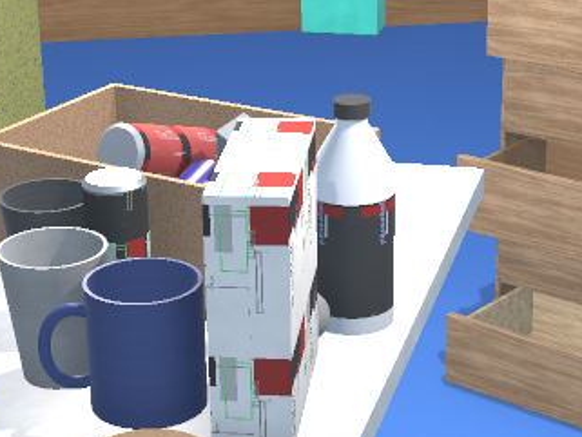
From where this photo was taken, how far away is the mug at pixel x=138, y=343?
1.19 m
Range to pixel x=200, y=309?
1.21 m
Work out how far pixel x=345, y=291 is from the camera's viewpoint.
1.35 m
How distant is pixel x=519, y=374 from the mug at pixel x=138, y=343?
1.42 m
Need depth of pixel x=91, y=171 from the camera.
1.41 m
Tell me how far into the scene pixel x=131, y=127 sits, measured from the camera.
1.44 m
